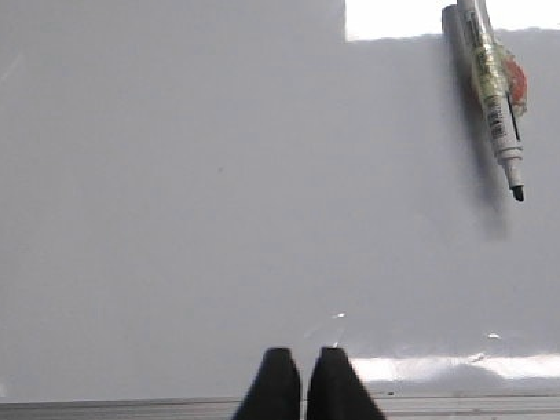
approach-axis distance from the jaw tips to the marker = 255 mm
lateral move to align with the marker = 102 mm right
